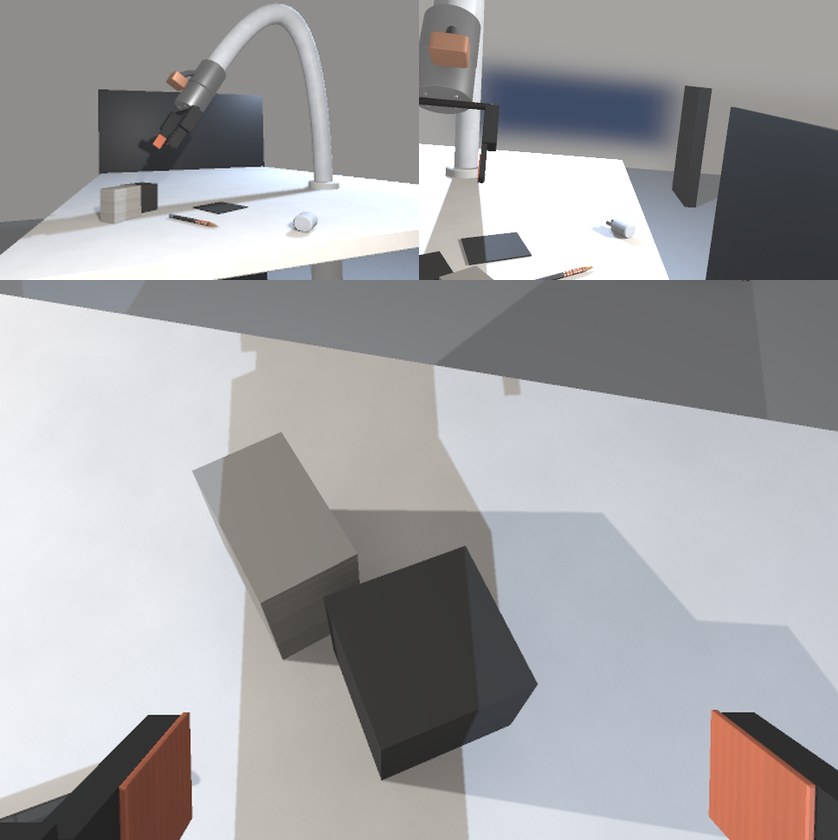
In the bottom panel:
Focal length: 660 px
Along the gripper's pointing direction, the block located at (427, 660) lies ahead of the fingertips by 9.3 centimeters.
